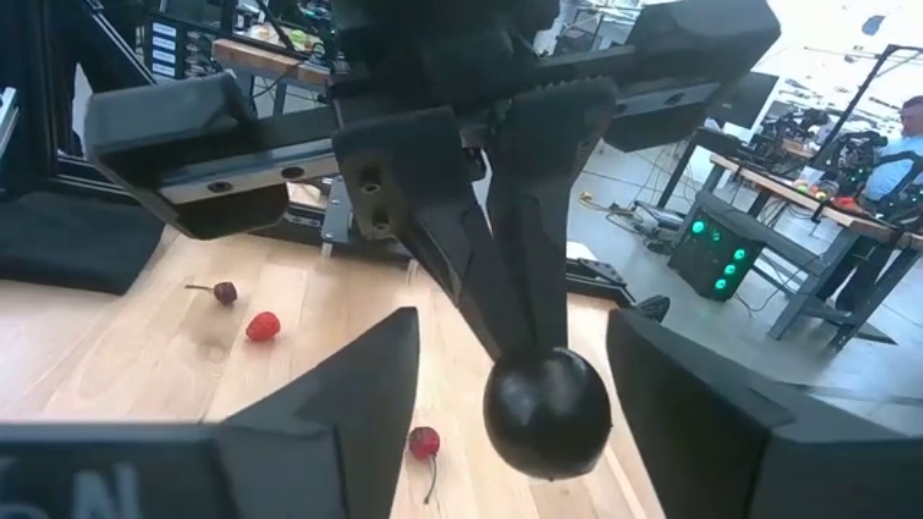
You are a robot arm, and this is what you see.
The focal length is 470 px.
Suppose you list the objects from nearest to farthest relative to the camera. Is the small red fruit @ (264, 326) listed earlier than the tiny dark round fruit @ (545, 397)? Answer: No.
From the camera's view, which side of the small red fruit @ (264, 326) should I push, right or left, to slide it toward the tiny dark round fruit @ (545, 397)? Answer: Left.
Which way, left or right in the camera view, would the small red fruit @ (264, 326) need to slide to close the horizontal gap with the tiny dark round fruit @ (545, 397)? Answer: Right.
